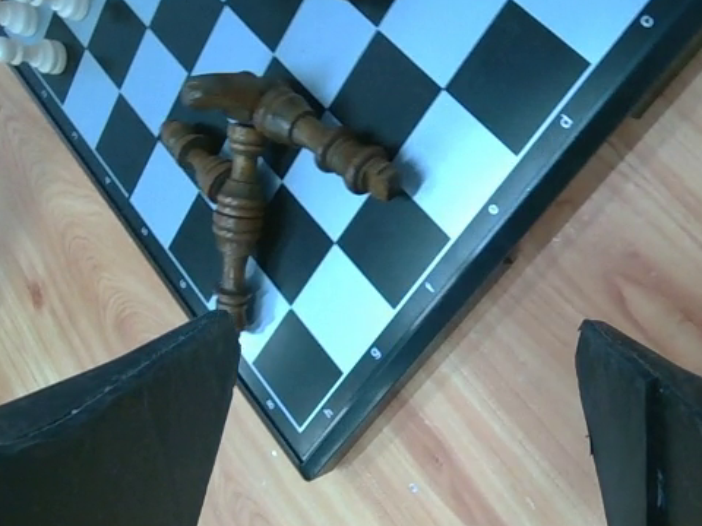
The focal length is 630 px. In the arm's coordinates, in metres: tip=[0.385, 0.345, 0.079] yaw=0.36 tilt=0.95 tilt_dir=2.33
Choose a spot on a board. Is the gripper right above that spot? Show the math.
Board: at (533, 15)
Where the gripper would land: (502, 301)
Offset right in the picture ≈ 0.017 m
Offset up in the picture ≈ 0.083 m
Picture right, in the arm's axes = (cos(yaw), sin(yaw)) = (cos(0.36), sin(0.36)) = (0.936, 0.352)
Picture up, in the arm's axes = (-sin(yaw), cos(yaw)) = (-0.352, 0.936)
Move = offset right × picture right + offset up × picture up = 0.017 × (0.936, 0.352) + 0.083 × (-0.352, 0.936) = (-0.013, 0.084) m
Target = tip + move = (0.385, 0.345) + (-0.013, 0.084) = (0.372, 0.429) m
Distance to move = √((-0.013)² + 0.084²) = 0.085 m
Lined up (within 0.02 m)? 0.085 ≥ 0.02, so no
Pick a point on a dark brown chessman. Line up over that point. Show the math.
Dark brown chessman: at (261, 103)
Where the gripper would land: (502, 301)
Offset right in the picture ≈ -0.073 m
Offset up in the picture ≈ 0.067 m
Picture right, in the arm's axes = (cos(yaw), sin(yaw)) = (cos(0.36), sin(0.36)) = (0.936, 0.352)
Picture up, in the arm's axes = (-sin(yaw), cos(yaw)) = (-0.352, 0.936)
Move = offset right × picture right + offset up × picture up = -0.073 × (0.936, 0.352) + 0.067 × (-0.352, 0.936) = (-0.092, 0.037) m
Target = tip + move = (0.385, 0.345) + (-0.092, 0.037) = (0.293, 0.382) m
Distance to move = √((-0.092)² + 0.037²) = 0.099 m
Lined up already (within 0.02 m)? 0.099 ≥ 0.02, so no
